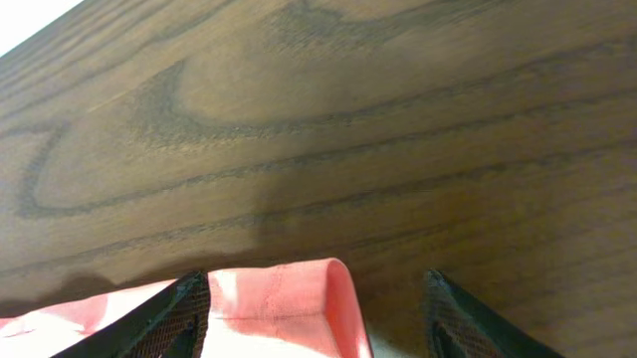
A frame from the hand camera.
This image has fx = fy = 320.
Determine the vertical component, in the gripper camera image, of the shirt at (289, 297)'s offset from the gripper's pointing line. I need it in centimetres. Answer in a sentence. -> To line the gripper up with the shirt at (289, 297) in its own frame, it must move 0.5 cm down.
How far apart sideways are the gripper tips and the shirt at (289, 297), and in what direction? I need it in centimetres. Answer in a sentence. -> The sideways correction needed to align the end effector with the shirt at (289, 297) is 0.8 cm to the left.
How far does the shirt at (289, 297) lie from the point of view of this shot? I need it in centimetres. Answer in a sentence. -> The camera sees the shirt at (289, 297) at a depth of 10.0 cm.
